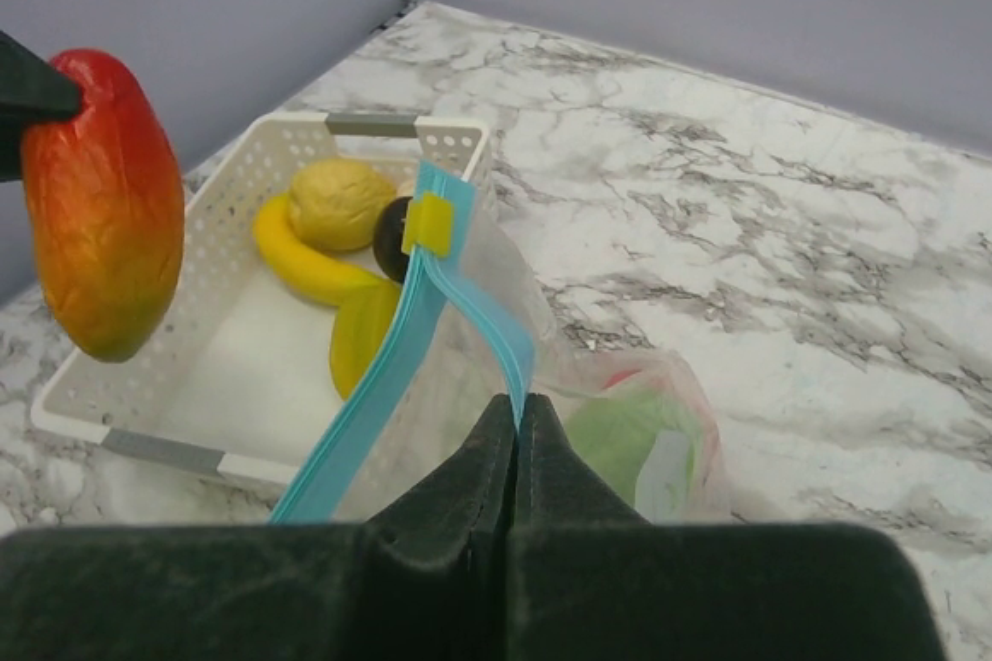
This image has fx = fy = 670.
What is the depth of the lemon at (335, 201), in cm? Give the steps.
Physical size ≈ 7.5 cm
Edge pixels: (313, 246), (357, 160)
Size in pixels = √((357 − 313)² + (246 − 160)²) = 97 px
Depth = focal length × physical size ÷ size in pixels = 670 × 7.5 ÷ 97 = 51.8 cm
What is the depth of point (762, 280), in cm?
47.7
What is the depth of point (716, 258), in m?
0.495
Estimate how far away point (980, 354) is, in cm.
41.8
